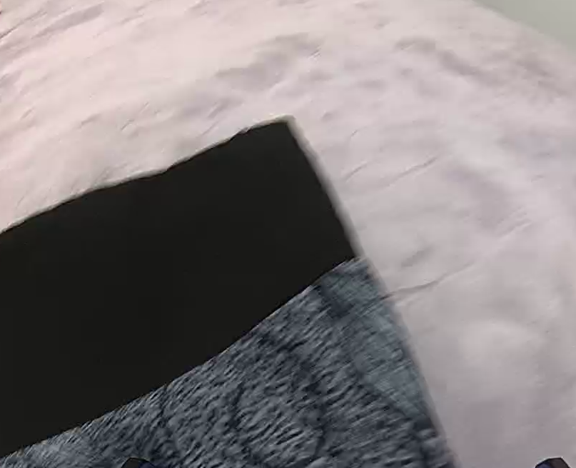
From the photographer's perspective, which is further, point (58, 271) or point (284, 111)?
point (284, 111)

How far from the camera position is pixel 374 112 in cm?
24.5

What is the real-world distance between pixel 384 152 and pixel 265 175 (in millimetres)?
77

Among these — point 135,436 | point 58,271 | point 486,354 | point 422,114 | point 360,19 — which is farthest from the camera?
point 360,19

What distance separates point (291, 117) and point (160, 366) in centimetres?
16.7

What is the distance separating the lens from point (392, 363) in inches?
4.44

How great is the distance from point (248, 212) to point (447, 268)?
7.5 cm

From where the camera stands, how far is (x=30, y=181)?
240mm

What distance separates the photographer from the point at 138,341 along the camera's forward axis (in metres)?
0.13

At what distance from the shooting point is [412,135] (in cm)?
22.5

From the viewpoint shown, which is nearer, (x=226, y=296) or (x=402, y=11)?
(x=226, y=296)

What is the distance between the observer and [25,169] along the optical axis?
252mm

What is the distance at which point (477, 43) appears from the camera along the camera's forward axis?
36.5 cm

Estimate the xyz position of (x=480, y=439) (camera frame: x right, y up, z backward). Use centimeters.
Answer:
(5.7, -5.9, -11.0)

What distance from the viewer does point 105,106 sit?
0.964ft

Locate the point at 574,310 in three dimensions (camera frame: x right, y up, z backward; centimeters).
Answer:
(11.0, -2.4, -14.3)

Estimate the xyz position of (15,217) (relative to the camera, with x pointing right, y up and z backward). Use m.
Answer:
(-0.153, 0.018, -0.215)

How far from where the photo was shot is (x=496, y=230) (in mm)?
171

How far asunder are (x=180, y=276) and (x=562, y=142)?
9.36 inches

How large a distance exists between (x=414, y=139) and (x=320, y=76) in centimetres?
9.6

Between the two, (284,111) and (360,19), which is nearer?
(284,111)

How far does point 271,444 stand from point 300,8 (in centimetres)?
42.6

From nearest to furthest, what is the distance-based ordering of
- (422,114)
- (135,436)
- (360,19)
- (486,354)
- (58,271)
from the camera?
(135,436) < (486,354) < (58,271) < (422,114) < (360,19)
